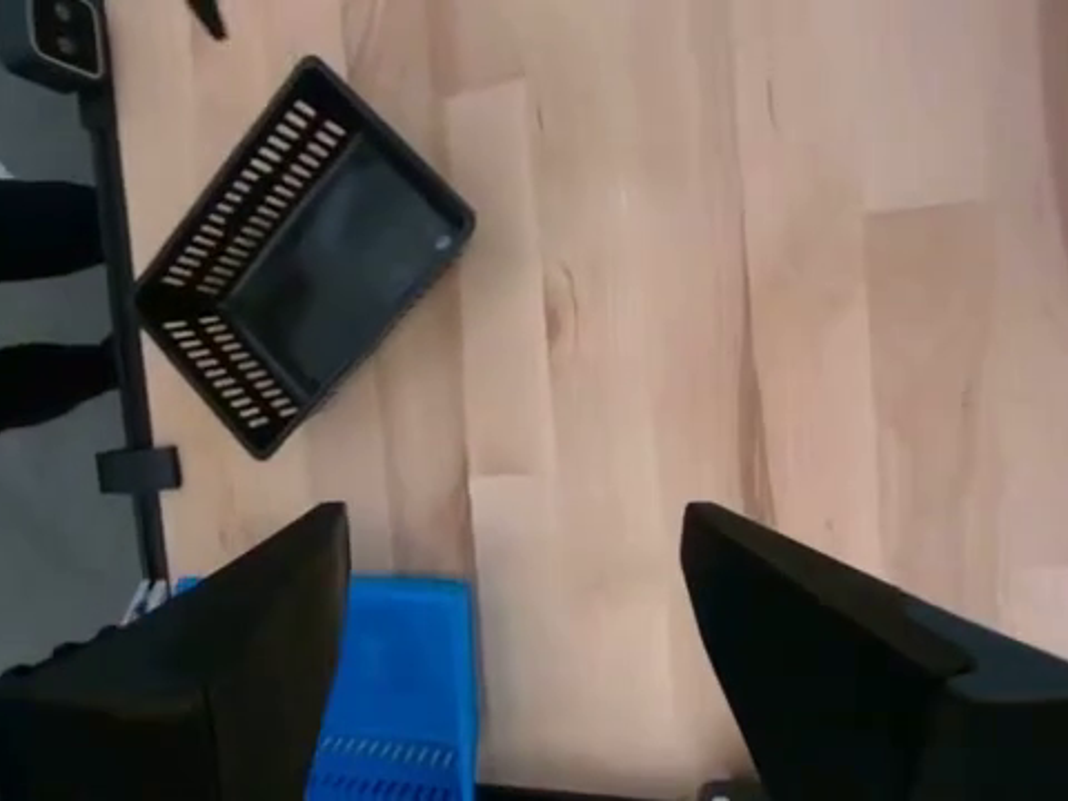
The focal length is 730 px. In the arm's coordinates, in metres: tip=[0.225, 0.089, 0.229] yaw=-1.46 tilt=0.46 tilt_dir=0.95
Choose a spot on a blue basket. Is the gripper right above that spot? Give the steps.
Blue basket: at (397, 753)
Where the gripper would land: (658, 417)
Offset right in the image ~ -0.130 m
Offset up in the image ~ -0.186 m
Image right, in the arm's axes = (cos(yaw), sin(yaw)) = (cos(-1.46), sin(-1.46)) = (0.111, -0.994)
Image up, in the arm's axes = (-sin(yaw), cos(yaw)) = (0.994, 0.111)
Move = offset right * image right + offset up * image up = -0.130 * (0.111, -0.994) + (-0.186) * (0.994, 0.111) = (-0.199, 0.109) m
New position = tip + move = (0.225, 0.089) + (-0.199, 0.109) = (0.026, 0.198) m
Length of the move = sqrt((-0.199)**2 + 0.109**2) = 0.227 m
Lined up (within 0.02 m)? 0.227 >= 0.02, so no
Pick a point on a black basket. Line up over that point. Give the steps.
Black basket: at (325, 225)
Where the gripper would land: (658, 417)
Offset right in the image ~ -0.171 m
Offset up in the image ~ 0.096 m
Image right, in the arm's axes = (cos(yaw), sin(yaw)) = (cos(-1.46), sin(-1.46)) = (0.111, -0.994)
Image up, in the arm's axes = (-sin(yaw), cos(yaw)) = (0.994, 0.111)
Move = offset right * image right + offset up * image up = -0.171 * (0.111, -0.994) + 0.096 * (0.994, 0.111) = (0.076, 0.181) m
New position = tip + move = (0.225, 0.089) + (0.076, 0.181) = (0.301, 0.270) m
Length of the move = sqrt(0.076**2 + 0.181**2) = 0.196 m
Already lined up (within 0.02 m)? 0.196 >= 0.02, so no
